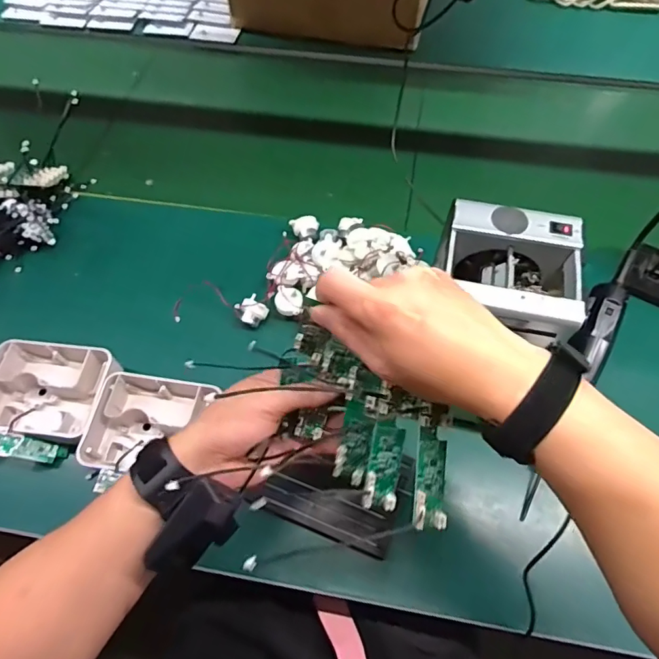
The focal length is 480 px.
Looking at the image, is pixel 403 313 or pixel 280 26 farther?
pixel 280 26

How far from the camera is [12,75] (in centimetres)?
91.9

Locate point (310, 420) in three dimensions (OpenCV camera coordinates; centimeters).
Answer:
(-1.6, 7.4, 38.6)

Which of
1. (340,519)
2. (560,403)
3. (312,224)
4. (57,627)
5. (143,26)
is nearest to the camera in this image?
(560,403)

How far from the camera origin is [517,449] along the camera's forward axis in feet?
0.904

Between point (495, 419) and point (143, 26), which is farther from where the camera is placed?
point (143, 26)

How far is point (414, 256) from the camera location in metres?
0.590

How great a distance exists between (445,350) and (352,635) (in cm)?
35.9

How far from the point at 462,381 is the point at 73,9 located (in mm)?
1080

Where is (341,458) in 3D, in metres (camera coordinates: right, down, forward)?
(0.009, 0.098, 0.362)

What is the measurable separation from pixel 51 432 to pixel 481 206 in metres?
0.493

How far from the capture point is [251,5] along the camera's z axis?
2.753 feet

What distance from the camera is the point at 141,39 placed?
89.2 centimetres

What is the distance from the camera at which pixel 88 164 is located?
2.626 ft

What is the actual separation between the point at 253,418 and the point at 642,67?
108.7cm

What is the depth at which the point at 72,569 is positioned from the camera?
1.092 feet

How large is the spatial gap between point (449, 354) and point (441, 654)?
0.378m

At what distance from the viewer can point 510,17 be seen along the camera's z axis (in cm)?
100.9

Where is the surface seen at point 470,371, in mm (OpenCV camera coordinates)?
(81, 24, 272)

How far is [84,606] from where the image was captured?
0.327 m

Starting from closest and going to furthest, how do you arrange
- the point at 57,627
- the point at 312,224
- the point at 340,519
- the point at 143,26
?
the point at 57,627 → the point at 340,519 → the point at 312,224 → the point at 143,26

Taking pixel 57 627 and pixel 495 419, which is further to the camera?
pixel 57 627

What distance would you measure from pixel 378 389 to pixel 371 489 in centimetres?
7.2
